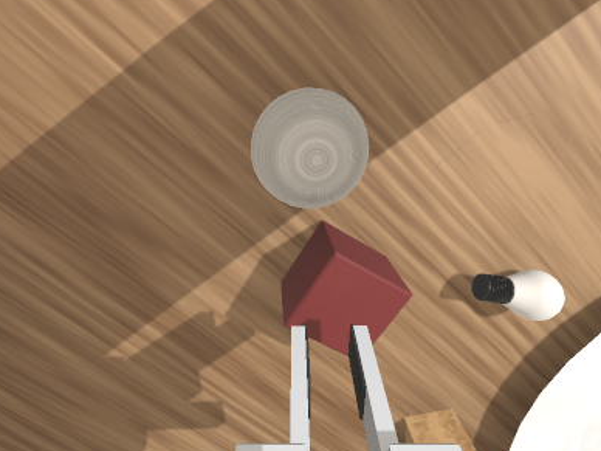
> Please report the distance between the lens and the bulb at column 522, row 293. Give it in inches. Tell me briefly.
About 6 inches from the camera.
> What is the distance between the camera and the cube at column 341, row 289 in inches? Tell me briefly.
Close to 5 inches.
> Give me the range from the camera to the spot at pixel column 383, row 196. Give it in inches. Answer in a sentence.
I'd say 6 inches.
